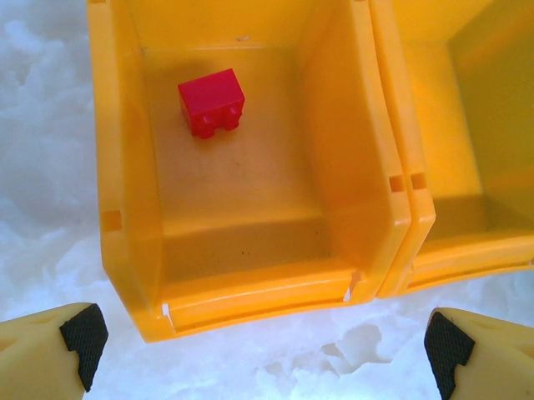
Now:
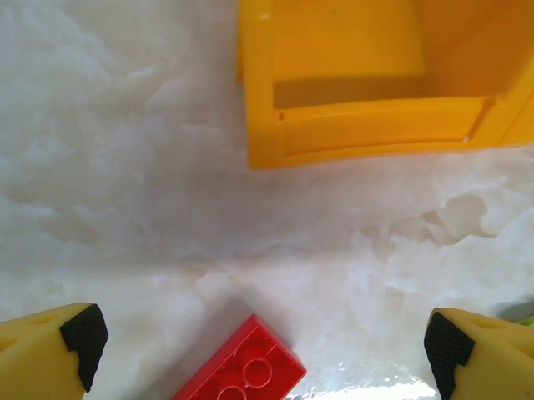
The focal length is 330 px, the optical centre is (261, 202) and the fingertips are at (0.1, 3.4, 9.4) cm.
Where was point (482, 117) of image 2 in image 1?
[353, 286]
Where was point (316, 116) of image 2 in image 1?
[200, 301]
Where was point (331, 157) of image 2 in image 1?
[223, 325]
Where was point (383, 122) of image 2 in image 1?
[267, 295]
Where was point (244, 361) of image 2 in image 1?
out of view
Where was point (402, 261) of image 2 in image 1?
[304, 393]
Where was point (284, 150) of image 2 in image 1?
[174, 327]
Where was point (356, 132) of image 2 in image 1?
[243, 306]
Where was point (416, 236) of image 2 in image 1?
[316, 368]
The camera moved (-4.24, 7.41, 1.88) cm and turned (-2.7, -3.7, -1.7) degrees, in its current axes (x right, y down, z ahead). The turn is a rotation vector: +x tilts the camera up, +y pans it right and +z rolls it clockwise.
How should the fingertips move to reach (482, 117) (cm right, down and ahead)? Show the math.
In image 1: (353, 286)
Lens distortion: small
Without the rotation = (353, 286) rotated by (2.7, 3.7, 1.7) degrees = (373, 274)
Parallax in y = 274 - 117 = 157 px
Pixels from centre = 274 - 202 = 72 px
Depth = (focal length * move down - pixels from centre * move ahead) / parallax = (330 * 7.41 - 72 * 1.88) / 157 = (2445.3 - 135.36) / 157 = 2309.94 / 157 = 14.7 cm
Right of the camera: about 10.0 cm
Down from the camera: about -3.9 cm
Offset = (right, down, depth) - fingertips = (10.0, -3.9, 14.7) - (0.1, 3.4, 9.4) = (9.9, -7.3, 5.3) cm
Between the fingers? no
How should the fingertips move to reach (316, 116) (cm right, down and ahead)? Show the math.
In image 1: (200, 301)
Lens distortion: small
Without the rotation = (200, 301) rotated by (2.7, 3.7, 1.7) degrees = (220, 282)
Parallax in y = 282 - 116 = 166 px
Pixels from centre = 282 - 202 = 80 px
Depth = (focal length * move down - pixels from centre * move ahead) / parallax = (330 * 7.41 - 80 * 1.88) / 166 = (2445.3 - 150.4) / 166 = 2294.9 / 166 = 13.8 cm
Right of the camera = (x - centre x) * depth / focal length = (316 - 261) * 13.8 / 330 = 2.3 cm
Down from the camera = (y - centre y) * depth / focal length = (116 - 202) * 13.8 / 330 = -3.6 cm
Offset = (right, down, depth) - fingertips = (2.3, -3.6, 13.8) - (0.1, 3.4, 9.4) = (2.2, -7.0, 4.4) cm
Between the fingers? no
